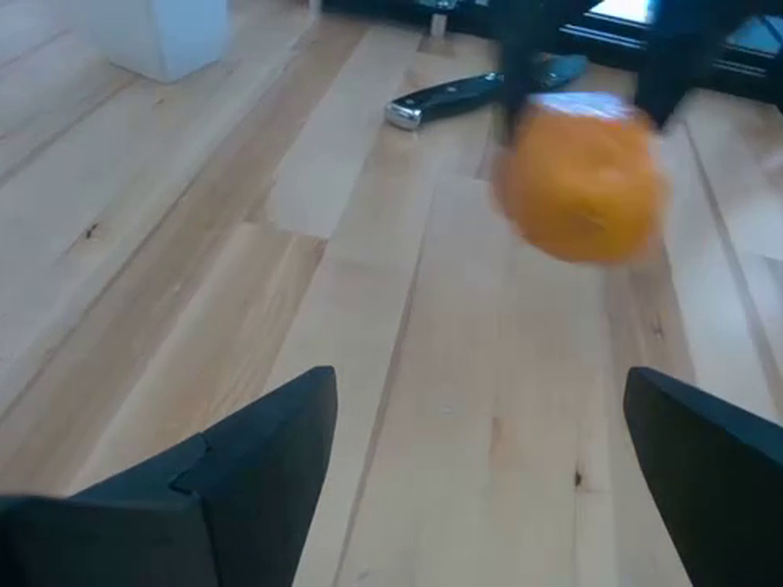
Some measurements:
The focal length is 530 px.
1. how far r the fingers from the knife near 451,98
11 in.
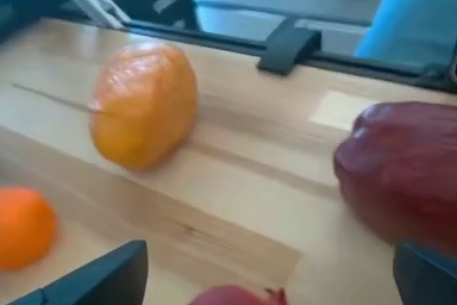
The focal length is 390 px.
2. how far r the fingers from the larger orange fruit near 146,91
5 in.
